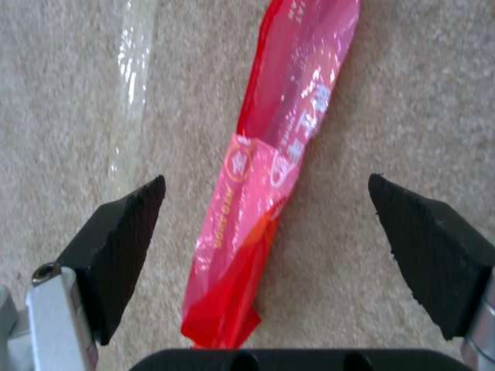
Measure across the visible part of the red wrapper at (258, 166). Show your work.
True span ≈ 4.6 cm
Edges: (225, 155), (297, 179)
Span in the image = √((297 - 225)² + (179 - 155)²) = 76 px
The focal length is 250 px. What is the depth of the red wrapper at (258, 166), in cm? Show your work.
Depth = focal length × true span / span in the image = 250 × 4.6 / 76 = 15.1 cm
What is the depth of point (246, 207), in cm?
15.1
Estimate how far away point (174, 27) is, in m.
0.203
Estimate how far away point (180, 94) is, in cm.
20.4
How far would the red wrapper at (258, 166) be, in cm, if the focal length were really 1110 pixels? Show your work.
Depth = focal length × true span / span in the image = 1110 × 4.6 / 76 = 67.2 cm
